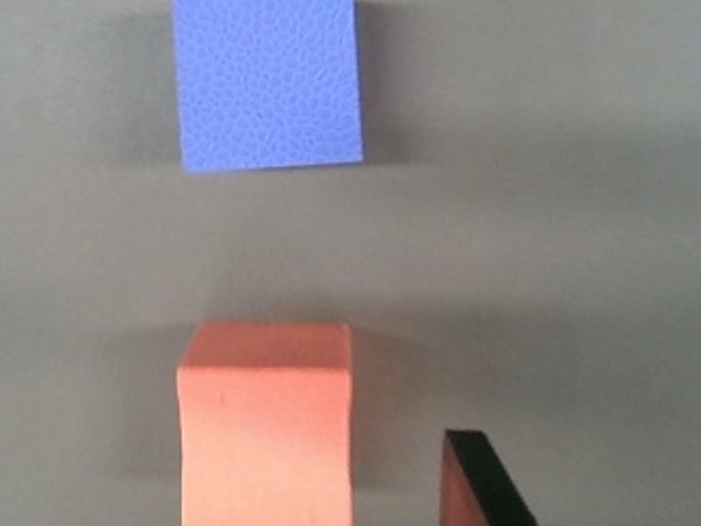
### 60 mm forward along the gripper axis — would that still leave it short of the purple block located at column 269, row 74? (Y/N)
Y.

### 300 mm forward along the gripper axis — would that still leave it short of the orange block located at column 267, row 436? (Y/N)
N.

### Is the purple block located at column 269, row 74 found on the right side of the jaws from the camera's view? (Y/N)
Y.

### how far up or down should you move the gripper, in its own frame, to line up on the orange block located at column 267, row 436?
44 mm down.

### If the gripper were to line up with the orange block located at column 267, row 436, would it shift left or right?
Right.

